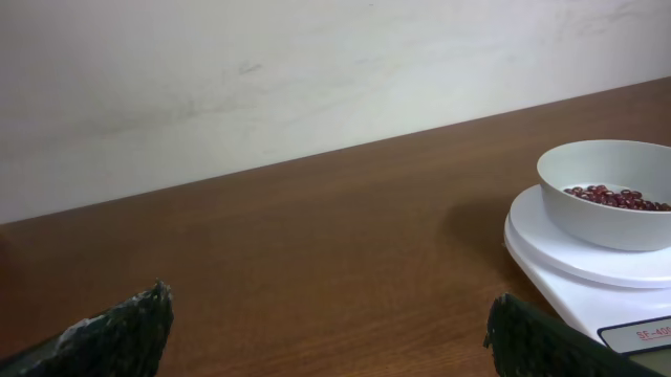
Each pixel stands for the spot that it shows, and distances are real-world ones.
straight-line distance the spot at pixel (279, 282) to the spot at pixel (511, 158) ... 37.4 centimeters
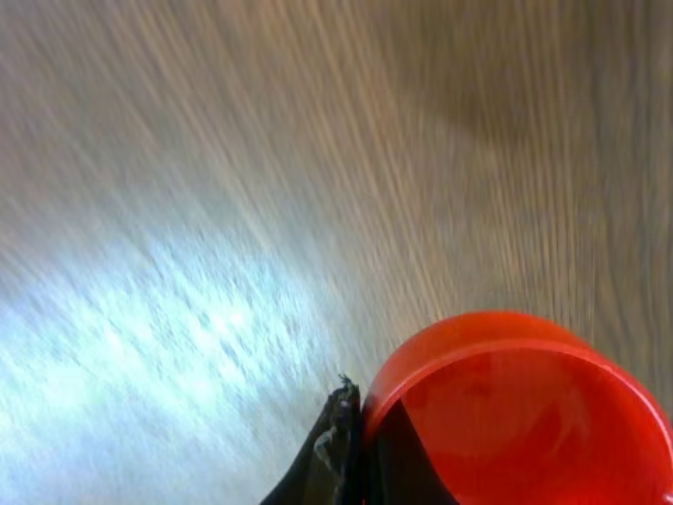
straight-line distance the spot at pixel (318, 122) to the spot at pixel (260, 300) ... 6.4 centimeters
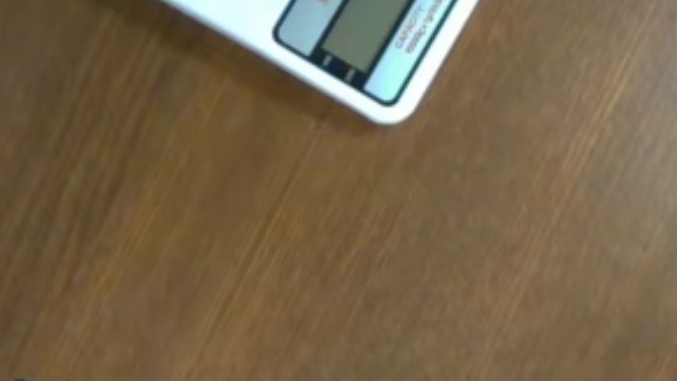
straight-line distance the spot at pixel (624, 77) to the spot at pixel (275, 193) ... 15.2 centimeters
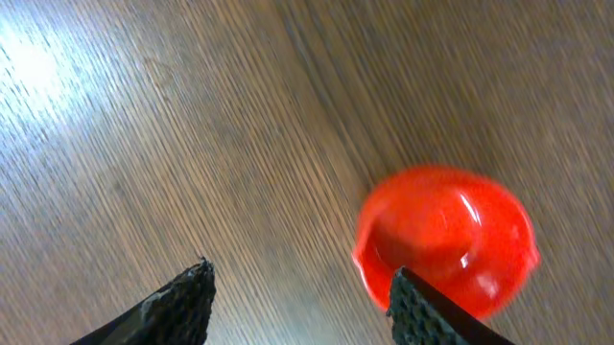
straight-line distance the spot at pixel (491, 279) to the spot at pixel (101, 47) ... 19.2 centimeters
